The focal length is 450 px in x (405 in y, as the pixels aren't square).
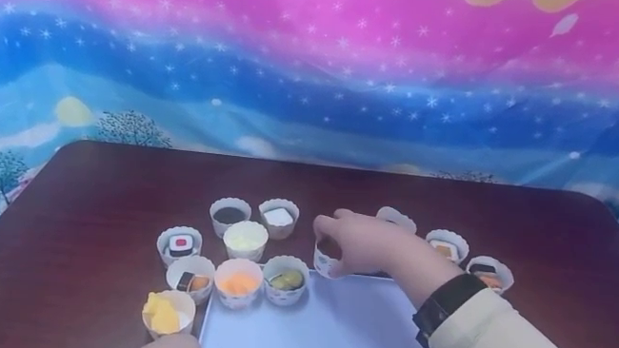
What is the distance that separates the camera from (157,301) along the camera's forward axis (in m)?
0.536

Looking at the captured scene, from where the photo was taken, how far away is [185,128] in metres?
0.806

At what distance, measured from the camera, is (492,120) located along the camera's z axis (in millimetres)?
761

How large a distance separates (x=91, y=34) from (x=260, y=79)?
0.926 feet

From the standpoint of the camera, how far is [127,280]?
1.984 feet

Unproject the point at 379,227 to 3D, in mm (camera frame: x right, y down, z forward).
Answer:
(74, 63, 495)

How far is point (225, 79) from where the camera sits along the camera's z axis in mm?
724

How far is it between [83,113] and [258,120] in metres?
0.325

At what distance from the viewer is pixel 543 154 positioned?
2.659 ft

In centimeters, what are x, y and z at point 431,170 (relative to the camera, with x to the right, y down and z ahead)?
(22.3, -0.8, 84.5)

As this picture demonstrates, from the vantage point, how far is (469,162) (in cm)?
82.5

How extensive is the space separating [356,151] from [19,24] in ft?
1.928

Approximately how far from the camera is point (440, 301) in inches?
16.54

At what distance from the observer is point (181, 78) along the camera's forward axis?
0.714 m

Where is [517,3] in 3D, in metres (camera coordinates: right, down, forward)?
(0.277, -0.254, 0.605)

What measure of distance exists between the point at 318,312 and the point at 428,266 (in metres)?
0.209

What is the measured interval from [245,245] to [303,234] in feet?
0.409

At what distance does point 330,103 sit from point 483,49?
0.778ft
